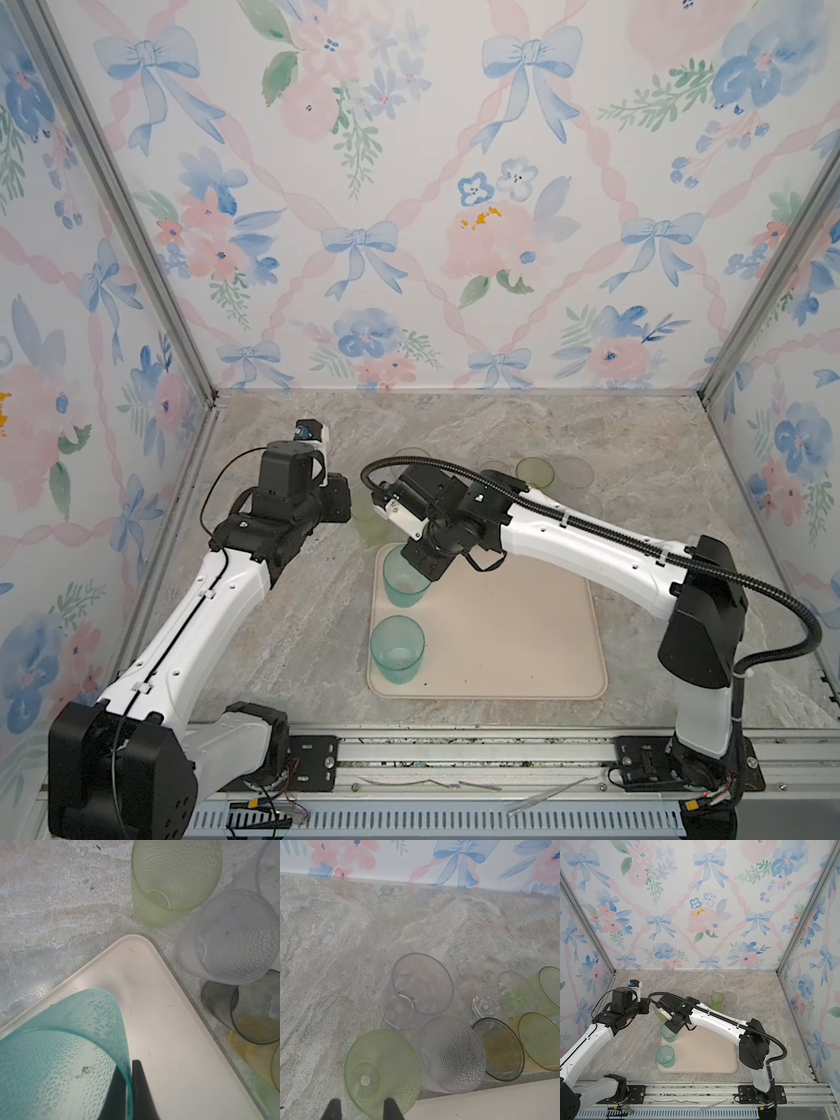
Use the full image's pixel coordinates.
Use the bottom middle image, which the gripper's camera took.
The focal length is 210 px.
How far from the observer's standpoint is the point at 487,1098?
337 mm

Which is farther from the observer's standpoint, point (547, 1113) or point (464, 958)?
point (464, 958)

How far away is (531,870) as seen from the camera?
0.64 m

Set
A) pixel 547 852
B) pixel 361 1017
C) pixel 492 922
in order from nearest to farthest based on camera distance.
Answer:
pixel 361 1017 < pixel 492 922 < pixel 547 852

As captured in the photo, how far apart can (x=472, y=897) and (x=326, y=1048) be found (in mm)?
480

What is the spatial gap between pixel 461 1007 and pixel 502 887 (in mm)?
405

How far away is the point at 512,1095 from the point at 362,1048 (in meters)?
0.27

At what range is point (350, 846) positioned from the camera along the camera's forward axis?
0.41 meters

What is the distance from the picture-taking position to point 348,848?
0.41 metres

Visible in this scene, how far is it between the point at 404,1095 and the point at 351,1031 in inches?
5.37

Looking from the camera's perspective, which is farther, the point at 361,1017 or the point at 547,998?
the point at 547,998

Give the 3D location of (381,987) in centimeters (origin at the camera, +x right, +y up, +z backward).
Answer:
(-6.7, -1.3, -35.2)

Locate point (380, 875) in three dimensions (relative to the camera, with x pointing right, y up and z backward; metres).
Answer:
(-0.093, 0.227, -0.487)

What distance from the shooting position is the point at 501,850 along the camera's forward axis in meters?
0.55

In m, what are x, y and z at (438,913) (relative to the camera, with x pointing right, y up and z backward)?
(0.036, 0.137, -0.495)

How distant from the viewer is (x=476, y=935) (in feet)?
1.66

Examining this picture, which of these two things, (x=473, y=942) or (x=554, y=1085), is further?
(x=473, y=942)

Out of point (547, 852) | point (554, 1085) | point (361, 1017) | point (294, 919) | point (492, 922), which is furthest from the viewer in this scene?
point (547, 852)

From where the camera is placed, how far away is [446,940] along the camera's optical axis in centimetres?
46.5

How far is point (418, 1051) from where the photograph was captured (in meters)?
0.22

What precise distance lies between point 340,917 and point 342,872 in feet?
0.43

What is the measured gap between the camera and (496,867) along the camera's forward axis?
0.59 metres

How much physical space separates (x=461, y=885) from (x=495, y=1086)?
453 millimetres
